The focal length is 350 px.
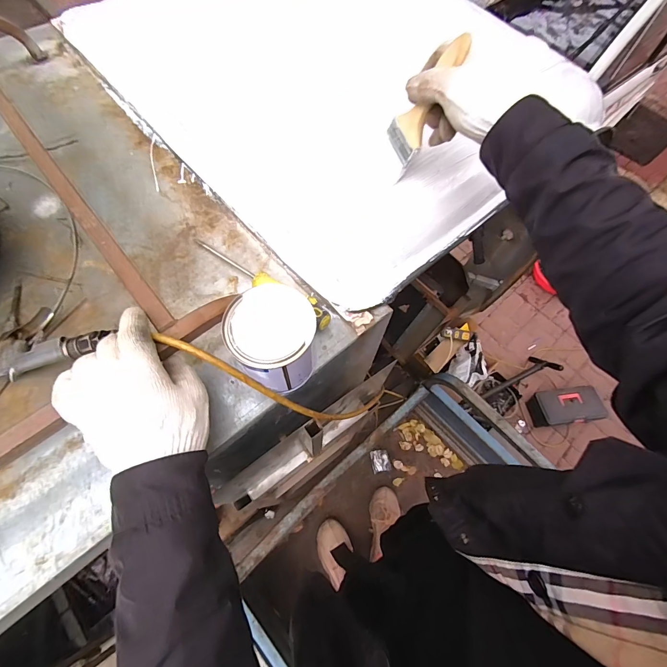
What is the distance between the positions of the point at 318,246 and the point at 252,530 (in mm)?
1534

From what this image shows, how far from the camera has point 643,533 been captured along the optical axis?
19.6 cm

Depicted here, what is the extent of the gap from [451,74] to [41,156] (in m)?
0.494

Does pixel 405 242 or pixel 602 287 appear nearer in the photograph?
pixel 602 287

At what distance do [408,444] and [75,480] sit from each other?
1.265 meters

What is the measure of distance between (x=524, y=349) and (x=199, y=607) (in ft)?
7.306

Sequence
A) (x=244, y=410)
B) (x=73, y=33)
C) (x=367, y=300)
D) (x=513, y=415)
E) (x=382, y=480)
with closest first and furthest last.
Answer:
(x=244, y=410) < (x=367, y=300) < (x=73, y=33) < (x=382, y=480) < (x=513, y=415)

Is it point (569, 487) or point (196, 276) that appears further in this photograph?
point (196, 276)

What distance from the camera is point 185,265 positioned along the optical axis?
1.582ft

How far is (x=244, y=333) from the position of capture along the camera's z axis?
1.134ft

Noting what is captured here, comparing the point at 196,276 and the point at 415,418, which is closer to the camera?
the point at 196,276

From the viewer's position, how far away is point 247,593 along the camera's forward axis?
3.644 ft

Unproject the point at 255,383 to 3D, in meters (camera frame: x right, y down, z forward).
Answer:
(-0.082, 0.053, 0.374)

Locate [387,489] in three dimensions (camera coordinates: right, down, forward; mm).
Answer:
(199, 580, 1321)

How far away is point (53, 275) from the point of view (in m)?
0.468

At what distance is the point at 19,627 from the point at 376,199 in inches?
50.23

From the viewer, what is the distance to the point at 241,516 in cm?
122.8

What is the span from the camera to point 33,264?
1.552 feet

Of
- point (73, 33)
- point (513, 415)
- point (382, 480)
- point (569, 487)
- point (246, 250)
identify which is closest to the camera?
point (569, 487)

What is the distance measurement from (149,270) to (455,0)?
775mm

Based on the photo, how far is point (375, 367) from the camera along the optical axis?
1490 millimetres

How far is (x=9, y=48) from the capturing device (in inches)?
25.67

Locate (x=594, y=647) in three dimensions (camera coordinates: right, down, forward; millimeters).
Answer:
(142, 170, 192)
